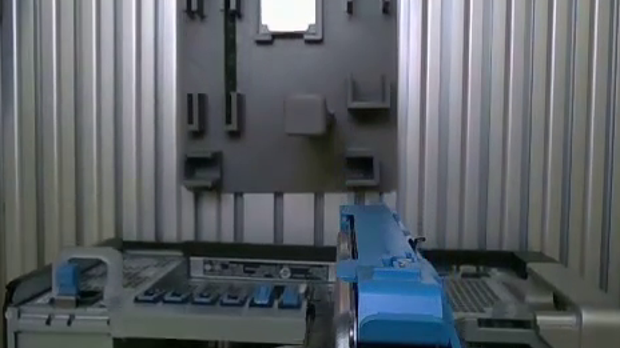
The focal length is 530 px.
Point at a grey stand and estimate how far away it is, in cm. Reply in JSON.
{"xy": [283, 151], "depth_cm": 50.2}
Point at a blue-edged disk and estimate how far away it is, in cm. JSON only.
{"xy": [392, 298], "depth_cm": 11.9}
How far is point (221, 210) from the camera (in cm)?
51.2
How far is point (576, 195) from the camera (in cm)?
50.2
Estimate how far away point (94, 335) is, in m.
0.352
